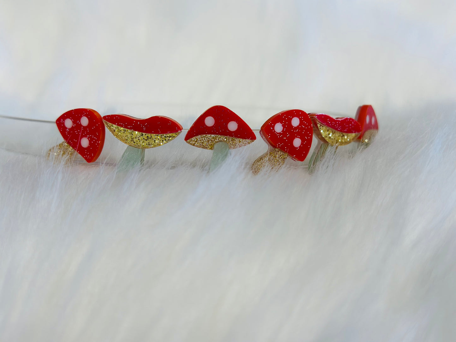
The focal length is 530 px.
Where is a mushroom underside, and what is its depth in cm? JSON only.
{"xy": [140, 137], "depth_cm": 13.6}
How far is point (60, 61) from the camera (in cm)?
17.5
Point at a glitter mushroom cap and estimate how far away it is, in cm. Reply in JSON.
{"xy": [142, 129], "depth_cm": 13.5}
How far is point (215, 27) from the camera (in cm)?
17.9
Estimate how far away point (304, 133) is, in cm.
14.0
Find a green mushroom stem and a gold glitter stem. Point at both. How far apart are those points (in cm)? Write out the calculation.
Green mushroom stem: pixel (317, 156), depth ≈ 14.6 cm
Gold glitter stem: pixel (270, 160), depth ≈ 14.0 cm
Offset across the image ≈ 1.4 cm
Depth offset = 14.6 − 14.0 = 0.6 cm
Total distance = √(offset across the image² + depth offset²) = √(1.4² + 0.6²) = 1.5 cm
